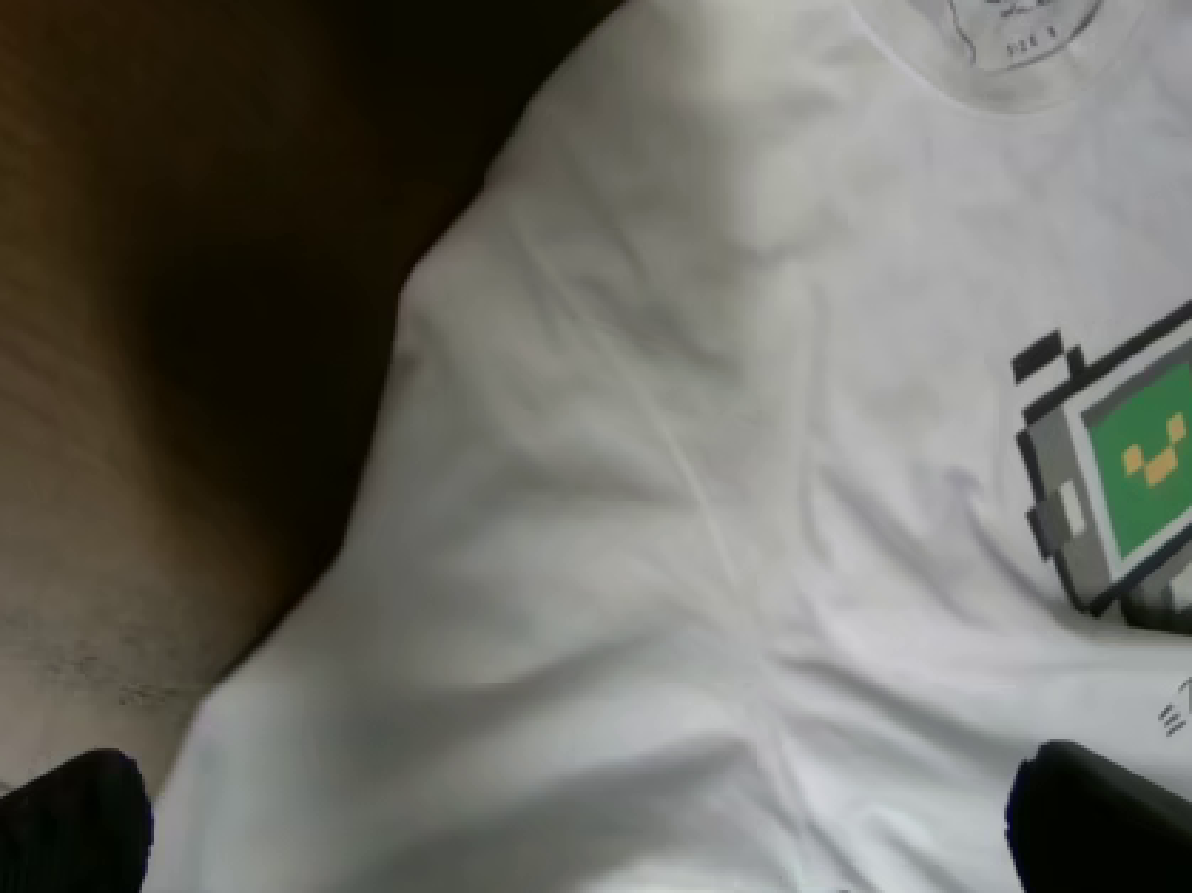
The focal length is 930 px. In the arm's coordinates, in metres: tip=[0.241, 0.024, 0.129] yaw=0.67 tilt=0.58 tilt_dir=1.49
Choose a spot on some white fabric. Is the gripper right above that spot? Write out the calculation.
White fabric: at (678, 664)
Going straight down, the gripper lands at: (342, 581)
Error right in the image ≈ 0.091 m
Error up in the image ≈ -0.028 m
Image right, in the arm's axes = (cos(yaw), sin(yaw)) = (cos(0.67), sin(0.67)) = (0.784, 0.621)
Image up, in the arm's axes = (-sin(yaw), cos(yaw)) = (-0.621, 0.784)
Move = error right × image right + error up × image up = 0.091 × (0.784, 0.621) + (-0.028) × (-0.621, 0.784) = (0.089, 0.035) m
New position = tip + move = (0.241, 0.024) + (0.089, 0.035) = (0.330, 0.059) m
Distance to move = √(0.089² + 0.035²) = 0.096 m
Lined up (within 0.02 m)? 0.096 ≥ 0.02, so no
